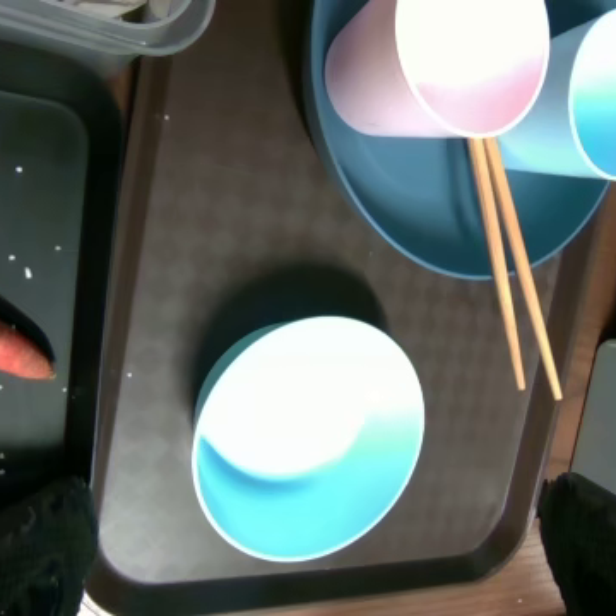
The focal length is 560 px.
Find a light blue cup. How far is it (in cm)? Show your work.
Location: (312, 399)
Endpoints: (194, 438), (421, 438)
Apparent size = 421 - 194 = 227 px
True size ~ 11.6 cm
Distance from the camera = focal length * true size / apparent size = 560 * 11.6 / 227 = 28.6 cm
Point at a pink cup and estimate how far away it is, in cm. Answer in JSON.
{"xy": [437, 62], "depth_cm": 26.1}
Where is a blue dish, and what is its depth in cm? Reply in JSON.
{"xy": [402, 178], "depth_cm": 30.9}
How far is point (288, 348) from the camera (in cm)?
29.2
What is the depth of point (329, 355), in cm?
29.8
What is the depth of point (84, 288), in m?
0.249
